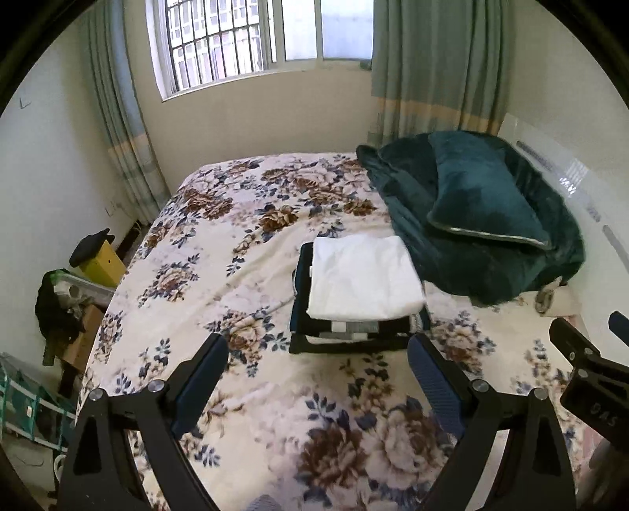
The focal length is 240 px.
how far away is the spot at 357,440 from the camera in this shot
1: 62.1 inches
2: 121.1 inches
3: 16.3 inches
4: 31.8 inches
3
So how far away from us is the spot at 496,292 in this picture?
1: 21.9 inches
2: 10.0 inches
1
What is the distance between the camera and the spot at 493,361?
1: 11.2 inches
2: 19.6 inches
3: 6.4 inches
2
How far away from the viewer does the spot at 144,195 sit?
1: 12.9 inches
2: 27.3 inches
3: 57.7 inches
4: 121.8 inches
3
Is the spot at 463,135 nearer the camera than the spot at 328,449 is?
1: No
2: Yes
1
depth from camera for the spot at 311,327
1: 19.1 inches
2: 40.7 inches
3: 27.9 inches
1
